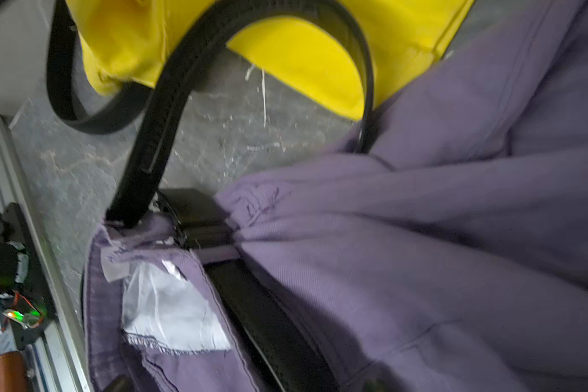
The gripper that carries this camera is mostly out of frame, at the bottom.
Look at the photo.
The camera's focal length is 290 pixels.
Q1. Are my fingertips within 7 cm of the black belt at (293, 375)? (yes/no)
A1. yes

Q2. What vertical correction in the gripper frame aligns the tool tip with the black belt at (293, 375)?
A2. down by 3.6 cm

